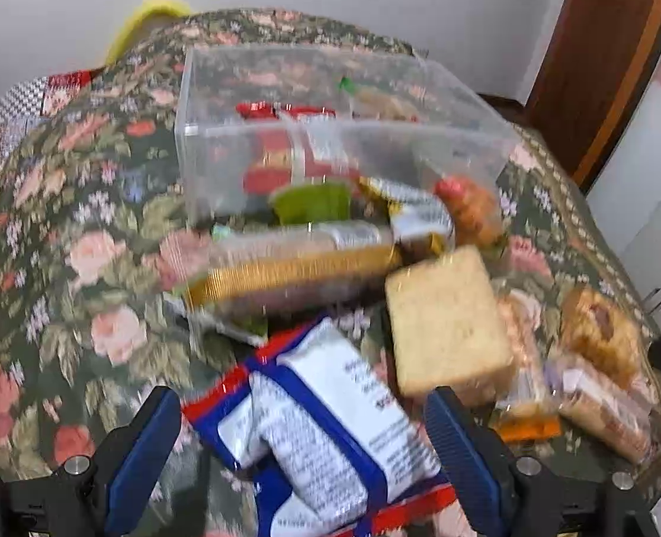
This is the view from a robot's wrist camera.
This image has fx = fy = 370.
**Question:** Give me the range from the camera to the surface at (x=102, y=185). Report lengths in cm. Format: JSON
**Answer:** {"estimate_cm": 23.9}

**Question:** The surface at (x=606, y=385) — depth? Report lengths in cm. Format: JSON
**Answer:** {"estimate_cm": 18.2}

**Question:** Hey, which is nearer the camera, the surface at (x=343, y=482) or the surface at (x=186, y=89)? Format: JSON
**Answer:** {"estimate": "surface at (x=343, y=482)"}

